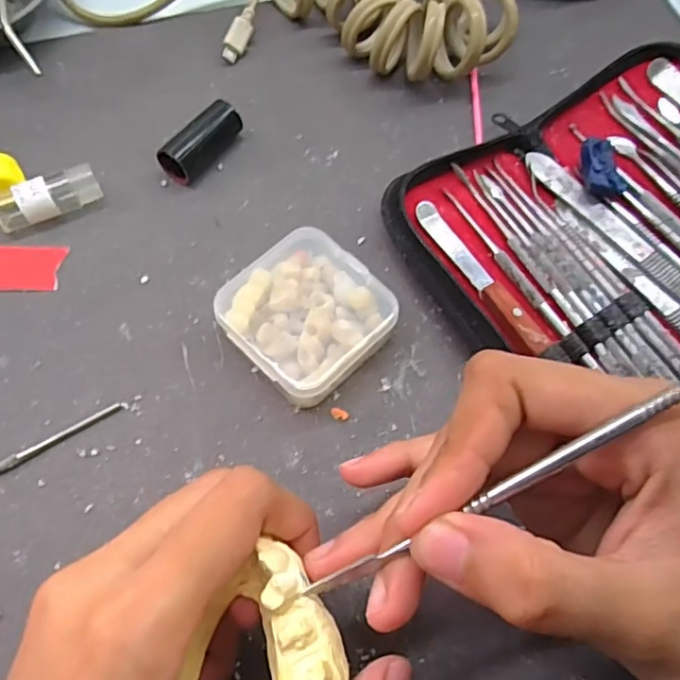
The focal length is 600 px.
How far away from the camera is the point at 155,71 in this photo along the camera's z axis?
0.983 feet

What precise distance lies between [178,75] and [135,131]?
40 mm

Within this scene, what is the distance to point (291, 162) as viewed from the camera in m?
0.28

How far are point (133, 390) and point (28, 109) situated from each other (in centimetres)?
15.9

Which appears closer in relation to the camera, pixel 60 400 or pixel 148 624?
pixel 148 624

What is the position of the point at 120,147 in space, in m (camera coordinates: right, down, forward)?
(-0.103, -0.090, 0.280)

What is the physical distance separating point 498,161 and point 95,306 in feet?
0.62

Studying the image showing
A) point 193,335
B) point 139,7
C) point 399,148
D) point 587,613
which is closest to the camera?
point 587,613

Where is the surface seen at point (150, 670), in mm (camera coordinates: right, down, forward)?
(-42, 72, 131)

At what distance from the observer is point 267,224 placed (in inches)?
10.38

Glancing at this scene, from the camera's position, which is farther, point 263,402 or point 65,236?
point 65,236

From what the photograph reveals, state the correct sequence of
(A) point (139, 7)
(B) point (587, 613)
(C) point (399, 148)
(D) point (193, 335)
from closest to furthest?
(B) point (587, 613)
(D) point (193, 335)
(C) point (399, 148)
(A) point (139, 7)

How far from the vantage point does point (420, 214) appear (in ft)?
0.81

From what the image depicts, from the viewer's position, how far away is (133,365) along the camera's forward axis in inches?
9.16

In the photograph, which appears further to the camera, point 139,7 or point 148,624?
point 139,7

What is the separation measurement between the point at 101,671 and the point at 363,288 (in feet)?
0.50

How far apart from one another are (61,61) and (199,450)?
0.22 m

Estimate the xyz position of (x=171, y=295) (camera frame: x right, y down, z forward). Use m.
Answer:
(-0.070, -0.019, 0.246)

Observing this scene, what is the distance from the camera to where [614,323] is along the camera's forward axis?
237mm

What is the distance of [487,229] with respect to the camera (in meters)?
0.25

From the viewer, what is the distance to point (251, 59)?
0.30 meters

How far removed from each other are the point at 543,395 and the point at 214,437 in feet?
0.41

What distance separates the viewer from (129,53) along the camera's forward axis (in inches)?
12.01
